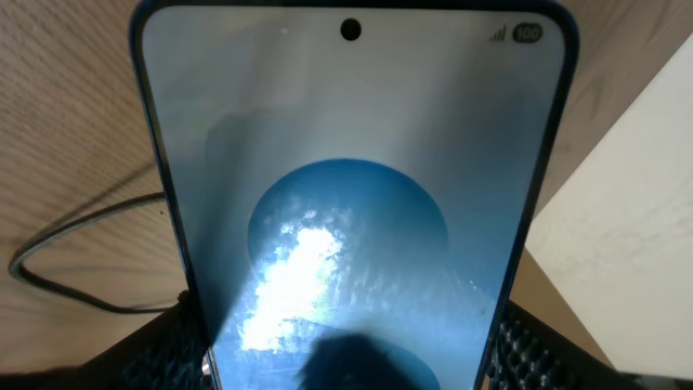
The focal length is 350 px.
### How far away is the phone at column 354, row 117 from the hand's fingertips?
Around 2.2 in, I'd say.

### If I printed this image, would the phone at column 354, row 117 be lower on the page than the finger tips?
No.

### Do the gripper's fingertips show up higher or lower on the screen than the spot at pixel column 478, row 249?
In the picture, the gripper's fingertips appear lower than the spot at pixel column 478, row 249.

